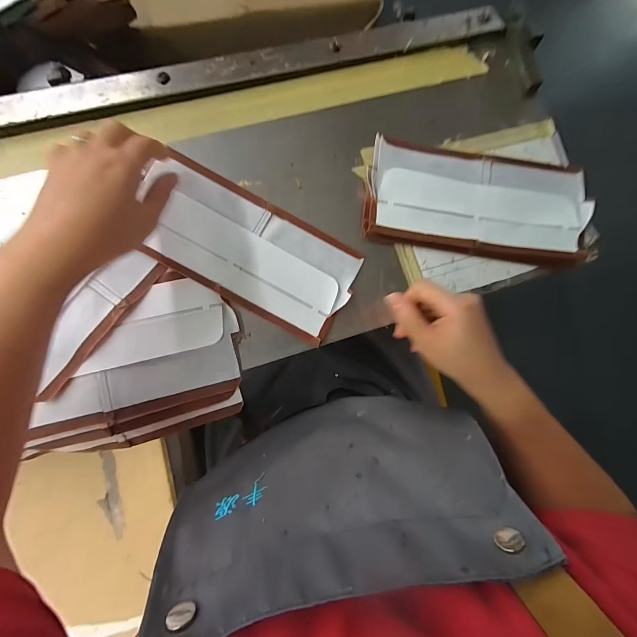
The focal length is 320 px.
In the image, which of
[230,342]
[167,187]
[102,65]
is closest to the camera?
[167,187]

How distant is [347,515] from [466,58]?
47.5 centimetres

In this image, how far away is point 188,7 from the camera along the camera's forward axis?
49.2cm

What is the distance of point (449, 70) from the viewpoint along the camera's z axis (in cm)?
36.2

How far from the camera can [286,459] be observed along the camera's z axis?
244mm

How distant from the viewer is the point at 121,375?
296 mm

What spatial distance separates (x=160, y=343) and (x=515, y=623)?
0.31 meters

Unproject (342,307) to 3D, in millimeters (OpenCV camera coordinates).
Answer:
(24, -11, 321)

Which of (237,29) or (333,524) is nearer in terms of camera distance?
(333,524)

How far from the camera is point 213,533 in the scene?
20.4 cm

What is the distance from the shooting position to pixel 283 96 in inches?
13.19

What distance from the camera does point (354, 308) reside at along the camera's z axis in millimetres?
328

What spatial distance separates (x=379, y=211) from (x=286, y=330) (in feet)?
0.51

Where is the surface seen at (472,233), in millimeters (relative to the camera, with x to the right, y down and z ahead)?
(164, -90, 339)

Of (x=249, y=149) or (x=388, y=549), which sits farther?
(x=249, y=149)

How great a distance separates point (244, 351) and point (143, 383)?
3.76 inches

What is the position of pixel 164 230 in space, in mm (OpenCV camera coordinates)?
(-149, -85, 310)

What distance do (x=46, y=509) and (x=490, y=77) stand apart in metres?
0.74

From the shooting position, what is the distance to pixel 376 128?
34.6cm

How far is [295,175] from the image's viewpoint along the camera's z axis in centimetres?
33.4

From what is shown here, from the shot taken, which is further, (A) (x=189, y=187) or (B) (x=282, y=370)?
(B) (x=282, y=370)

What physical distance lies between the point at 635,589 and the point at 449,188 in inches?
13.02

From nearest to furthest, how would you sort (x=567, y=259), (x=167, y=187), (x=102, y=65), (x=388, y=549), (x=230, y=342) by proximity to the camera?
(x=388, y=549)
(x=167, y=187)
(x=230, y=342)
(x=567, y=259)
(x=102, y=65)
